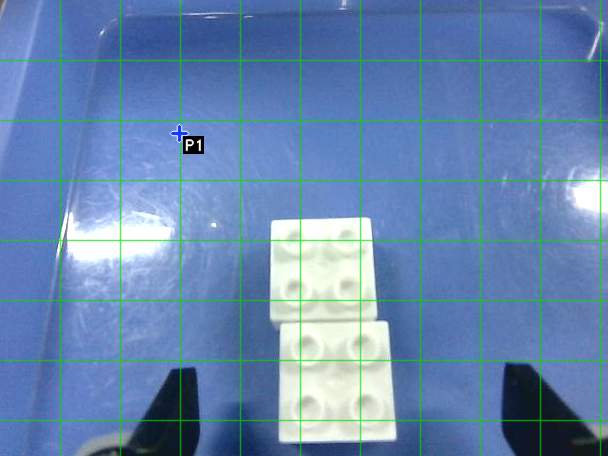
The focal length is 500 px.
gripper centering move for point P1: left by 2.5 inches / up by 3.1 inches
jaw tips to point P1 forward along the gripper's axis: 1.8 inches
